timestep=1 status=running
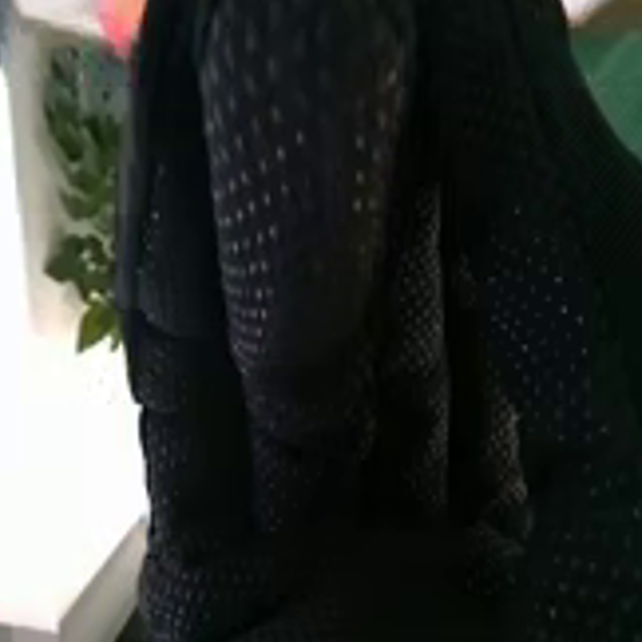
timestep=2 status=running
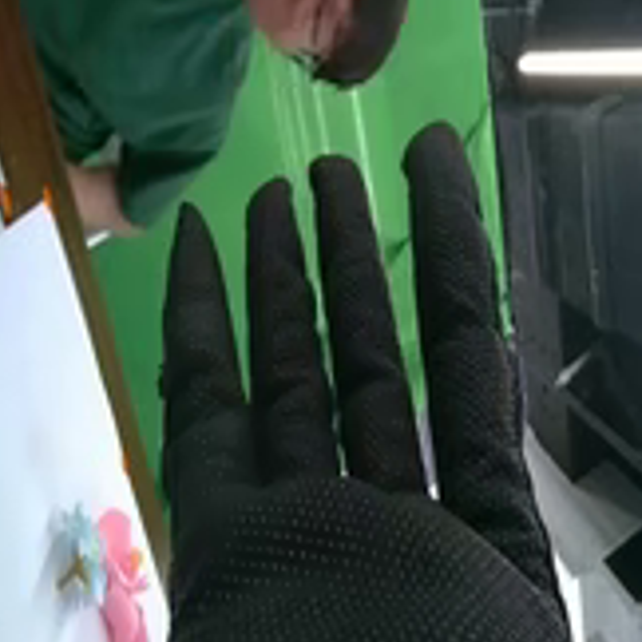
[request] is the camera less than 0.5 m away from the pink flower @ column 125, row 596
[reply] yes
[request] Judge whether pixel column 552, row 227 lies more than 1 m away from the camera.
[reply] yes
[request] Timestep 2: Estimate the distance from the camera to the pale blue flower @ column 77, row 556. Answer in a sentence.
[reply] It's about 0.30 m away.
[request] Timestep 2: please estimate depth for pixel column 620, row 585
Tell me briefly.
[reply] About 2.59 m from the camera.
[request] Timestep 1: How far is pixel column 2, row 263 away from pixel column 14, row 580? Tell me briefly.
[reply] Around 0.99 m, point to point.
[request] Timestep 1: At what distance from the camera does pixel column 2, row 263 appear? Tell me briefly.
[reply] Estimated at 2.26 m.
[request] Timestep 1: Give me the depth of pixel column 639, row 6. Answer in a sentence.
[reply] It's roughly 0.25 m from the lens.
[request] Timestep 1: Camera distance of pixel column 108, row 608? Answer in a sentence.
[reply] I'd estimate 3.09 m.
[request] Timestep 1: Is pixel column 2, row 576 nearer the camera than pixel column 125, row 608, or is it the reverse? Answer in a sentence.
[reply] Pixel column 2, row 576 sits closer.
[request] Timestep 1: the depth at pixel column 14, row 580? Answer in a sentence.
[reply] The depth is 2.53 m.
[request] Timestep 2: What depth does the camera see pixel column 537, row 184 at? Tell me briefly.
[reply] About 2.61 m from the camera.
